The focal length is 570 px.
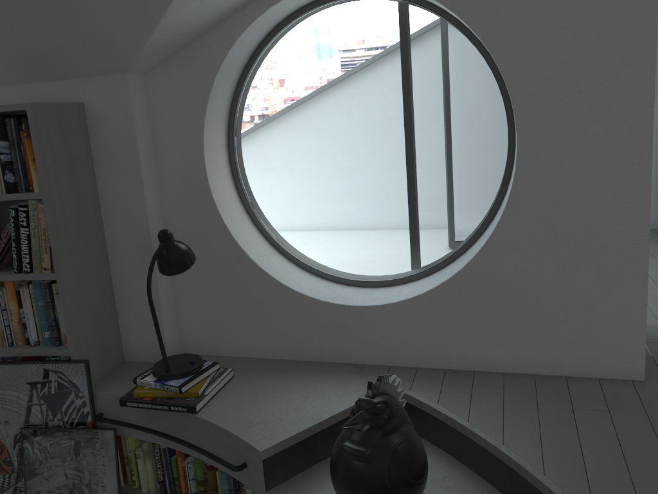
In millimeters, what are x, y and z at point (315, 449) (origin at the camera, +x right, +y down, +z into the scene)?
(-53, 886, 2304)

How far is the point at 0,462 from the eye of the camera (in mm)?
2806

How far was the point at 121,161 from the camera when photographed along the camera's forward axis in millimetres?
2803

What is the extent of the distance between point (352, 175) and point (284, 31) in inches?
247

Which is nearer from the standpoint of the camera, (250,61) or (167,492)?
(167,492)

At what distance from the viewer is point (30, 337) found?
2788 millimetres

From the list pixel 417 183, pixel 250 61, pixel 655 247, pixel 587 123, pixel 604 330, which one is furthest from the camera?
pixel 417 183

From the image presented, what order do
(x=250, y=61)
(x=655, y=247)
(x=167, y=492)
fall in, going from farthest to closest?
1. (x=655, y=247)
2. (x=250, y=61)
3. (x=167, y=492)

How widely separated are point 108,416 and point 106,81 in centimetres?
160

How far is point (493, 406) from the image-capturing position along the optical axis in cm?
231

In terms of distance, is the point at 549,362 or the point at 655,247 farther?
the point at 655,247

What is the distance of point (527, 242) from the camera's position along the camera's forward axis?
8.02ft

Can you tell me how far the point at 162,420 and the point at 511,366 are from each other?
5.24 feet

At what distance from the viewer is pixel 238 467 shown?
2.21 m

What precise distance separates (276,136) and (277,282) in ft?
68.1

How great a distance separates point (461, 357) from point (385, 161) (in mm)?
20548

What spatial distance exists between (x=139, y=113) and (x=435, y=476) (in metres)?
2.10

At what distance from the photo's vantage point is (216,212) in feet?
9.37

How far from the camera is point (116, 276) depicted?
2.96 meters

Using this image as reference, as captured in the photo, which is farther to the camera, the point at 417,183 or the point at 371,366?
the point at 417,183

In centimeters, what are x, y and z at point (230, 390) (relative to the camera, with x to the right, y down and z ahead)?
(-46, 74, 264)

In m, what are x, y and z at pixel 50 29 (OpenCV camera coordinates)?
(-1.19, -0.85, 2.44)

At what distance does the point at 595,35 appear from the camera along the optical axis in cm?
220
